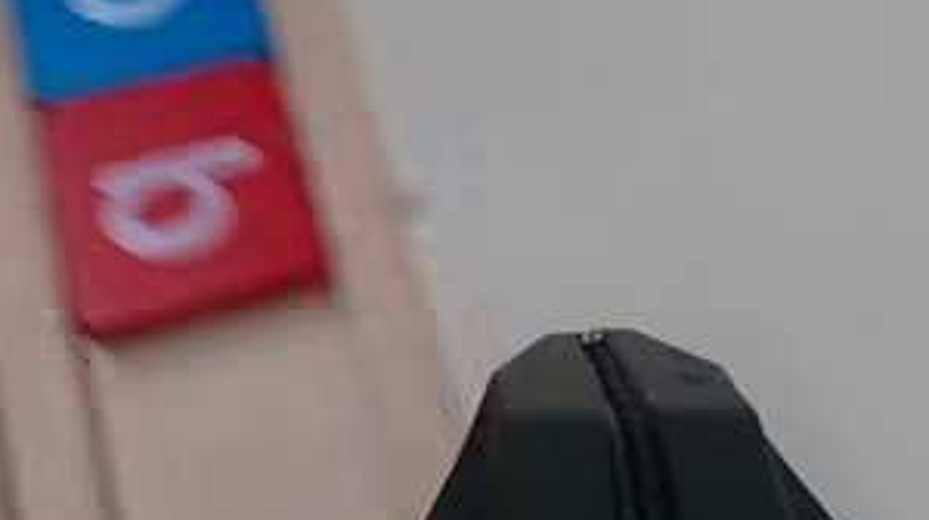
Query: If you pull the red tile at 181,196 toward the centre of the photo, on which side of it are you, left or right?
Result: Right.
Query: Is the red tile at 181,196 closer to the image's left edge than to its right edge?
Result: Yes.
